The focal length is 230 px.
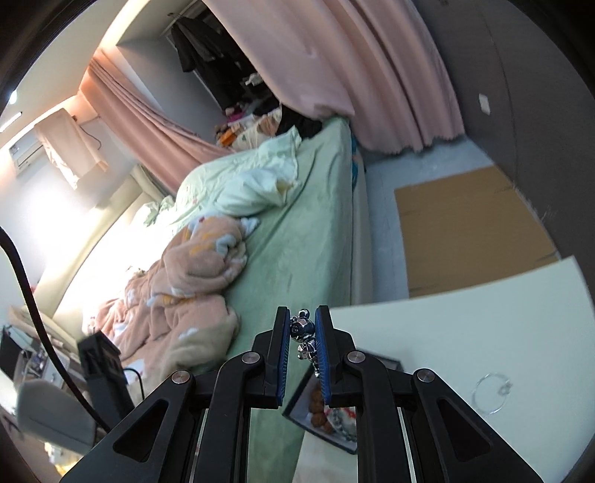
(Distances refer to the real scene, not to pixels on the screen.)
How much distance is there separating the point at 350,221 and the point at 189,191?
132.2 cm

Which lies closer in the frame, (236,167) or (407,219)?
(407,219)

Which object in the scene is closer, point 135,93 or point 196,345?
point 196,345

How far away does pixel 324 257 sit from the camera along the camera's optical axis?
48.5cm

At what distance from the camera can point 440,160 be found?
3.793ft

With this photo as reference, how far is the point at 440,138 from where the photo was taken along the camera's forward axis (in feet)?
4.121

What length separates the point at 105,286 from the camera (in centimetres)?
126.9

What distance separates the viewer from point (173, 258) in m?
0.491

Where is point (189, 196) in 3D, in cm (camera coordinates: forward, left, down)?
(148.0, 79.9, -42.8)

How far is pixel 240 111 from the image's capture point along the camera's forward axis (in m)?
2.063

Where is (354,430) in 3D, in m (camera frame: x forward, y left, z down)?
(0.203, -0.062, 0.201)

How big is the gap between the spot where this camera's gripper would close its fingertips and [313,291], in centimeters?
30.3

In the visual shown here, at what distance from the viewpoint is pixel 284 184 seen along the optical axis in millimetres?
705

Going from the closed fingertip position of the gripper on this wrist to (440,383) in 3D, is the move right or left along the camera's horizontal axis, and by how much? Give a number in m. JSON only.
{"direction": "right", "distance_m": 0.046}

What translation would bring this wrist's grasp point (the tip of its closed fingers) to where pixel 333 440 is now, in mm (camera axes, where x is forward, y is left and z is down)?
(53, -34, 160)

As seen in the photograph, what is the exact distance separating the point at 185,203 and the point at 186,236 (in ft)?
3.198

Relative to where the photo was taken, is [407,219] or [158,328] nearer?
[158,328]

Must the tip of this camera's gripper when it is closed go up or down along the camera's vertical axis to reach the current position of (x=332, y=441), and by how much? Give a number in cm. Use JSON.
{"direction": "down", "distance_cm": 15.8}

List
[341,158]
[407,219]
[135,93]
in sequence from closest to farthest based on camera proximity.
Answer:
[341,158]
[407,219]
[135,93]

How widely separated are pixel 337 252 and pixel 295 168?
549mm

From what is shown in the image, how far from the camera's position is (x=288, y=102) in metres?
1.097

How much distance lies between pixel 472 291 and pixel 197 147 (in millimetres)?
1923

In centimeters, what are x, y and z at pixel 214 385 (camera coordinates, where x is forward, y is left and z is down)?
(6.2, 2.8, 4.2)

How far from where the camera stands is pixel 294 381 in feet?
1.035

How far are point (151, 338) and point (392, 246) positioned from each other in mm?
981

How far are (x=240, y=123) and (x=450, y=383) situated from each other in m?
1.977

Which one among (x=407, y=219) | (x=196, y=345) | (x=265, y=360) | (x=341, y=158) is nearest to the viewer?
(x=265, y=360)
